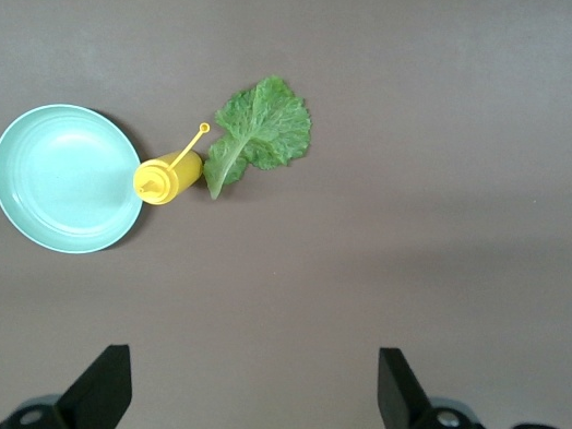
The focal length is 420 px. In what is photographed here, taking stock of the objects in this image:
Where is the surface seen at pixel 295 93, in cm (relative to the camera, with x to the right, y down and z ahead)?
(1.2, -16.0, 55.4)

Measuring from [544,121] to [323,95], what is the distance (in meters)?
0.302

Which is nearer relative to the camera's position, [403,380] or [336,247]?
[403,380]

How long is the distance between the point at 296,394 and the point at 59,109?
53.0 centimetres

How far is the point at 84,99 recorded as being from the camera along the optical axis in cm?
55.2

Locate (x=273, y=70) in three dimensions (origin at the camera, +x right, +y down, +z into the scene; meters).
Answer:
(-0.016, -0.188, 0.546)

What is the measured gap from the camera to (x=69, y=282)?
612 mm

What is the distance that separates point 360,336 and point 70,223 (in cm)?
44.8

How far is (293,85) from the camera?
551mm

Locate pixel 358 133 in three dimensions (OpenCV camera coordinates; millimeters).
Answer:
(98, -109, 567)

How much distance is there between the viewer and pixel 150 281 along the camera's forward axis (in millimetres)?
614

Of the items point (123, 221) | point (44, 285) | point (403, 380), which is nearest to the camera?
point (403, 380)

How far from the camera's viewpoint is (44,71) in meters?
0.543

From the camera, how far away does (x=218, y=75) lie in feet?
1.796

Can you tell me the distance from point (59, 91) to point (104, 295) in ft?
0.954

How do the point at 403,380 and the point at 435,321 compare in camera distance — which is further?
the point at 435,321

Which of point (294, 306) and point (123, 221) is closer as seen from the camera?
point (123, 221)

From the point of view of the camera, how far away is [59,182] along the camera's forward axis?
572mm

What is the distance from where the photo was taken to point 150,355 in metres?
0.642

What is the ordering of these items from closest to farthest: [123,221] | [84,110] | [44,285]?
[84,110]
[123,221]
[44,285]

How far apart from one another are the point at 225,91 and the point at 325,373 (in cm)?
44.2

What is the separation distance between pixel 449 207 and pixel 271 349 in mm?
333

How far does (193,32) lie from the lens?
21.01 inches
